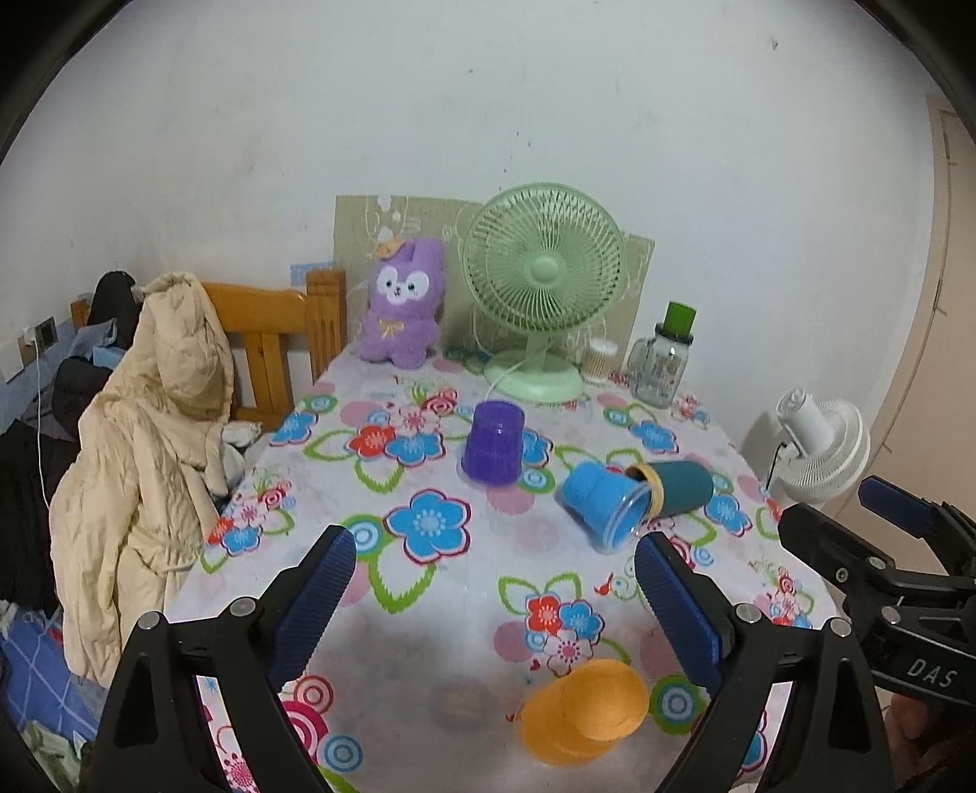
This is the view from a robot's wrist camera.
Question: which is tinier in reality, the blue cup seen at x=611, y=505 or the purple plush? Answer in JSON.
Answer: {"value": "blue cup"}

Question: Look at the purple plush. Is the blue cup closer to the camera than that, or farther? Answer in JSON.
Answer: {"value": "closer"}

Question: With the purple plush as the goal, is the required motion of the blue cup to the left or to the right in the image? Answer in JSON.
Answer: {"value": "left"}

